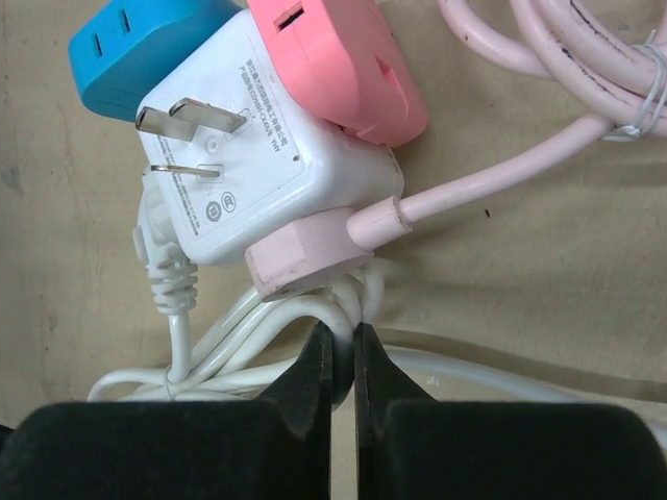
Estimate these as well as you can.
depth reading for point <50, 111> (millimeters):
237
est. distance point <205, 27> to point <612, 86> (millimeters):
108
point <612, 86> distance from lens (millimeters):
106
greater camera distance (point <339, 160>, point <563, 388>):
point <563, 388>
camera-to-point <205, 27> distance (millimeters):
128
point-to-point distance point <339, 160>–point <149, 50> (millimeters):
64
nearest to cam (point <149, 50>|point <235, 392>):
point <149, 50>
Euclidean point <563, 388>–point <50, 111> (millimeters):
271
